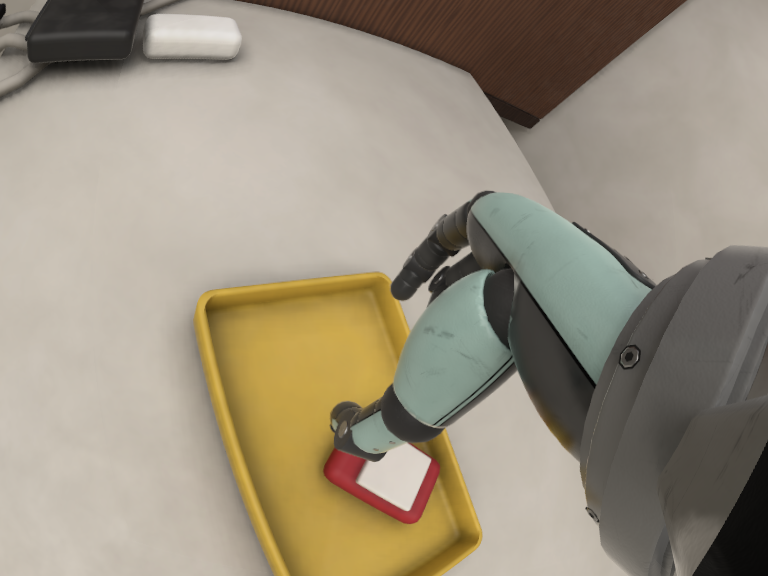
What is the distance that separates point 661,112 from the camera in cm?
103.9

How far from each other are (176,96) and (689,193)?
153.8 centimetres

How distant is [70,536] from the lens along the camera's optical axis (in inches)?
7.13

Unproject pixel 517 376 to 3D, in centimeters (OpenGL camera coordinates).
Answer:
(21.0, -13.9, -54.9)

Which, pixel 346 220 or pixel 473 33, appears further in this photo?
pixel 473 33

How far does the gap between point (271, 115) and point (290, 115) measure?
3.3cm

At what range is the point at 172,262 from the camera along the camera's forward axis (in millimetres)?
338

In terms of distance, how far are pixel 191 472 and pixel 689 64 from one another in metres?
1.775

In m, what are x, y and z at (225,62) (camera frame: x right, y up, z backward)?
(-0.258, 0.367, -0.493)

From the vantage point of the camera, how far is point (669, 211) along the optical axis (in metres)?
1.095

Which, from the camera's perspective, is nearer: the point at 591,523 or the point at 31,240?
the point at 31,240

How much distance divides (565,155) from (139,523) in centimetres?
173.1

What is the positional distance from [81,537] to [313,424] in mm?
252

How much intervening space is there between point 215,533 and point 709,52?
1.833 meters

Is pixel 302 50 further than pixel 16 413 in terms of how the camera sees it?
Yes

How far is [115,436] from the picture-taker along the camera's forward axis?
0.245 metres

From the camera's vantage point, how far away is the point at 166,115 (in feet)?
1.303

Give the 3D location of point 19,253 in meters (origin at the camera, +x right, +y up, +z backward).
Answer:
(-0.360, 0.034, -0.242)

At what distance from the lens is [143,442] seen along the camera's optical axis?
257 millimetres

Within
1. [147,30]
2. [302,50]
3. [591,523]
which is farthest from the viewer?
[302,50]

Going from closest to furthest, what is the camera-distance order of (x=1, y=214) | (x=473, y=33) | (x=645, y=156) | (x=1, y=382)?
(x=1, y=382), (x=1, y=214), (x=473, y=33), (x=645, y=156)

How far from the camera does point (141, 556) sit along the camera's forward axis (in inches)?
8.26

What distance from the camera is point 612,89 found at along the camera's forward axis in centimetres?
117.7
